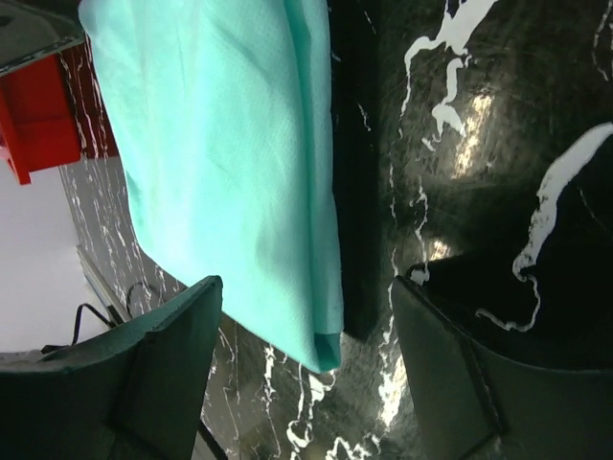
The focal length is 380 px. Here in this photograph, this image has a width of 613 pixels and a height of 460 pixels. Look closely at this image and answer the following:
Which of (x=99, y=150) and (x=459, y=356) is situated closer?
(x=459, y=356)

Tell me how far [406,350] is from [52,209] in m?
0.84

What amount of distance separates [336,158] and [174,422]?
11.1 centimetres

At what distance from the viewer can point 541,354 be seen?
0.07 metres

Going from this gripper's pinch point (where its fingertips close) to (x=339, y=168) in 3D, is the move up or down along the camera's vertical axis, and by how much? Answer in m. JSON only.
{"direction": "up", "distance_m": 0.047}

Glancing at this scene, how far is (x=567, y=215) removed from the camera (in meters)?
0.10

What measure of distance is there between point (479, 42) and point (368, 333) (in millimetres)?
126

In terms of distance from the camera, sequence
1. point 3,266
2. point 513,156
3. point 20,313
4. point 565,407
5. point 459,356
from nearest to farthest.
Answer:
point 565,407 < point 459,356 < point 513,156 < point 3,266 < point 20,313

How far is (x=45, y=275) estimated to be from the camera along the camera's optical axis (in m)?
0.81

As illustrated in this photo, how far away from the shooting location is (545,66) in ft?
0.31

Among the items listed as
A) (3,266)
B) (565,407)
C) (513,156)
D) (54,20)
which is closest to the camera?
(565,407)

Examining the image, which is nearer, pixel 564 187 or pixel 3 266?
pixel 564 187

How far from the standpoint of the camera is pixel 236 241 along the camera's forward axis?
0.589 ft

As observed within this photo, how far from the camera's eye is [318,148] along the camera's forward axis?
0.451 ft

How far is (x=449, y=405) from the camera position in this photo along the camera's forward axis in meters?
0.09

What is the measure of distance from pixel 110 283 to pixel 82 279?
0.952 feet

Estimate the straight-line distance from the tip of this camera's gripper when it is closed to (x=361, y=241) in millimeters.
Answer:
31

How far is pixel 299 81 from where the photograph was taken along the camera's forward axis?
0.13 meters

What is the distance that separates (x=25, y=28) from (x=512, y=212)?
0.28 m

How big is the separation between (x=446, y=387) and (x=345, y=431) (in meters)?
0.15

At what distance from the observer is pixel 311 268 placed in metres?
0.16

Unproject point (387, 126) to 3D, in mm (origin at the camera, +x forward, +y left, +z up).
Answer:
(134, -28, 39)

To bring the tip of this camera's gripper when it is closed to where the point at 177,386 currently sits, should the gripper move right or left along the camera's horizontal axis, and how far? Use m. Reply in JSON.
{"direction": "left", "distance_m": 0.033}

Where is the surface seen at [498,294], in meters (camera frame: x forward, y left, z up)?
(0.122, -0.061, -0.020)

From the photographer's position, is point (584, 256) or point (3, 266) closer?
point (584, 256)

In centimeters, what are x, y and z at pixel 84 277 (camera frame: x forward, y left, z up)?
(86.8, 52.7, -10.1)

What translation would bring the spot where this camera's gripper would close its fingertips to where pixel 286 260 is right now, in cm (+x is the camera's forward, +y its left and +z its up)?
(0.7, 0.8, 0.9)
